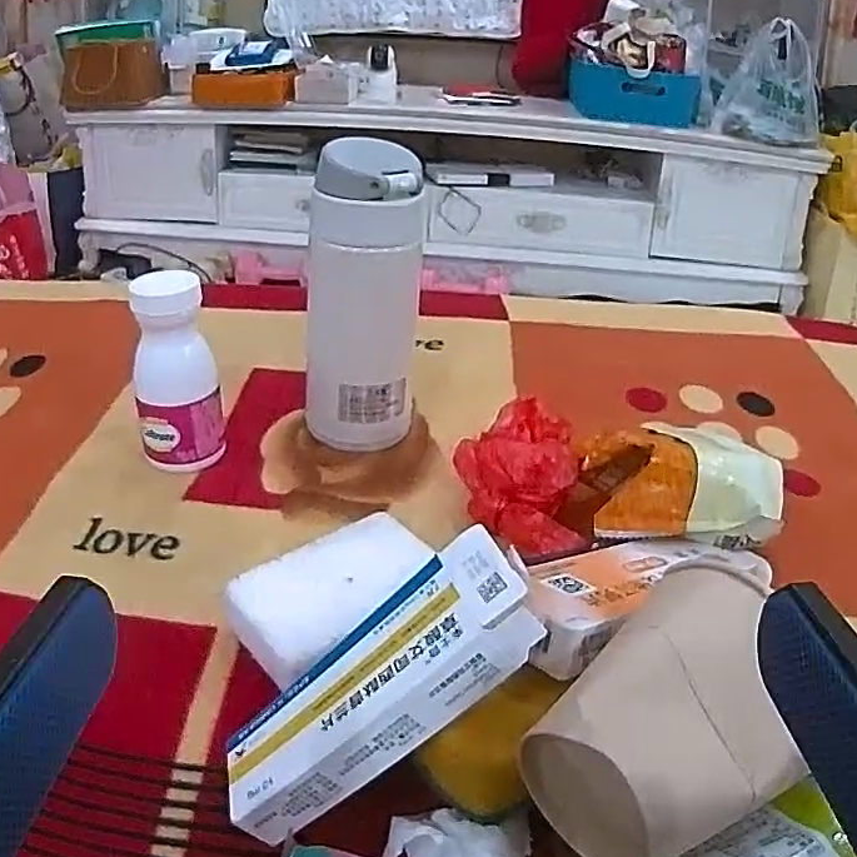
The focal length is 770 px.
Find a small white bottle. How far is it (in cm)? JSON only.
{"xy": [180, 405], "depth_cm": 40.5}
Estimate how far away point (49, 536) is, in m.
0.360
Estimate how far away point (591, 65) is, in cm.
169.0
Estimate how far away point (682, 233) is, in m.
1.820
